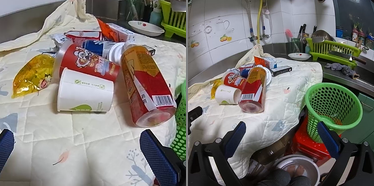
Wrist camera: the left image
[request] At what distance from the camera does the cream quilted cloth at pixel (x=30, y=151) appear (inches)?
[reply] around 8.0 inches
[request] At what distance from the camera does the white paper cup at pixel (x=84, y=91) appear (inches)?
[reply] around 9.3 inches
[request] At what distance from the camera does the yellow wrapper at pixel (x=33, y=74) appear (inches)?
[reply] around 11.7 inches
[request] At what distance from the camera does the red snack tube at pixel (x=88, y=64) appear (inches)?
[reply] around 11.0 inches
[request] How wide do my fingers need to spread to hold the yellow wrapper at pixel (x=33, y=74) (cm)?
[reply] around 5.9 centimetres
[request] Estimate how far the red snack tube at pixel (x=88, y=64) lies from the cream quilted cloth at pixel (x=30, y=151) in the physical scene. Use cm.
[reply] around 17.7 centimetres
